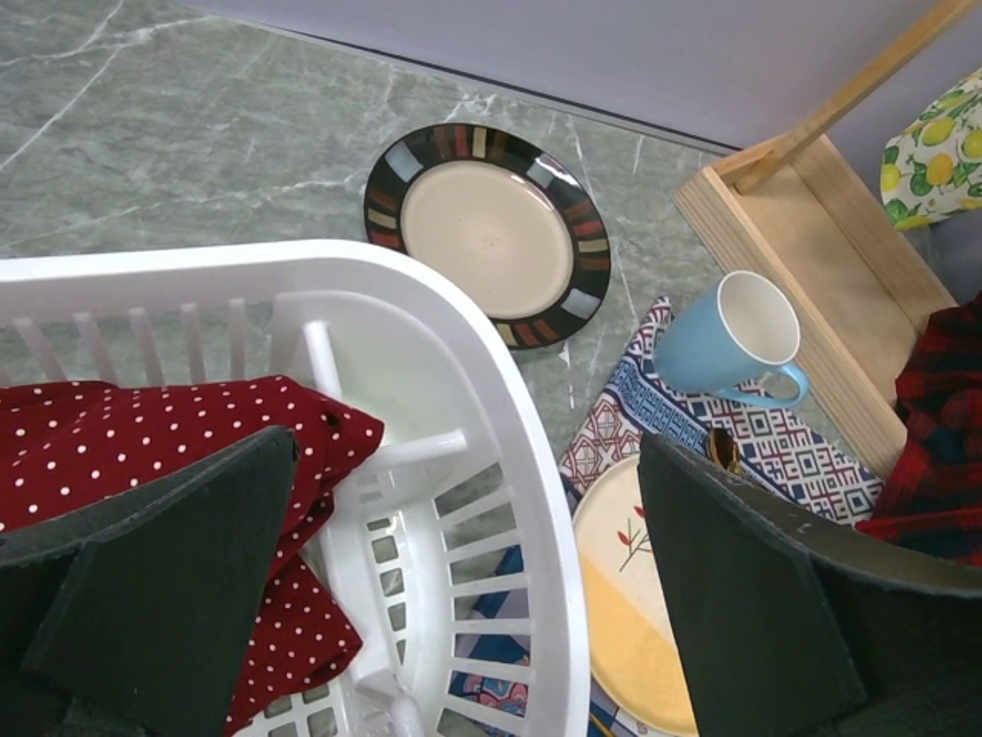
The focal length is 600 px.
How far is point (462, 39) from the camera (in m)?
0.581
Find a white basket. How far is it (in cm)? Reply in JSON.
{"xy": [370, 326], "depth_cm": 33.7}
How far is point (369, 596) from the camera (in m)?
0.361
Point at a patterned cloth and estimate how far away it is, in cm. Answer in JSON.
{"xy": [789, 459], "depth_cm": 56.9}
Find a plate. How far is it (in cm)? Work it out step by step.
Location: (465, 198)
Opposite edges: (392, 147), (599, 303)
Span in the image = √((599 − 392)² + (303 − 147)²) = 259 px
Actual span ≈ 22.2 cm
Distance from the camera = focal length × actual span ÷ span in the image = 600 × 22.2 ÷ 259 = 51.4 cm
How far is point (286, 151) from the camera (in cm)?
49.7
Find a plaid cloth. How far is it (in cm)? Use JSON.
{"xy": [942, 487], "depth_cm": 53.8}
